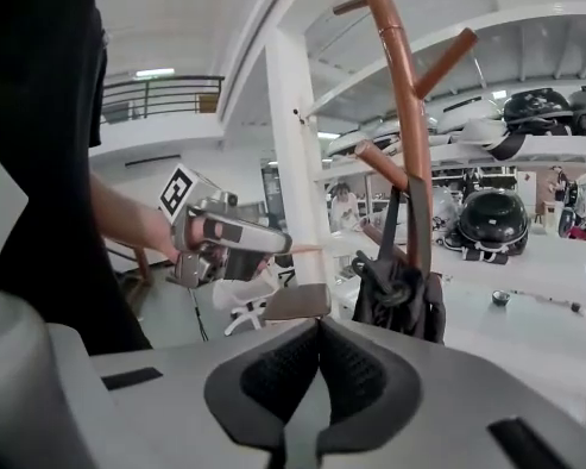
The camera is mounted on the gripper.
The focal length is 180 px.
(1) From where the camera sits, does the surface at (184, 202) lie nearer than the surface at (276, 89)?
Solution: yes
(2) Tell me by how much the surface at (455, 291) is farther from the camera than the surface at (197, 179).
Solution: around 673 mm
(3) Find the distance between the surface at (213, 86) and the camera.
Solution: around 2901 mm
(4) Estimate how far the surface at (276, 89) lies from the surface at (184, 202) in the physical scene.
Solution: around 1375 mm
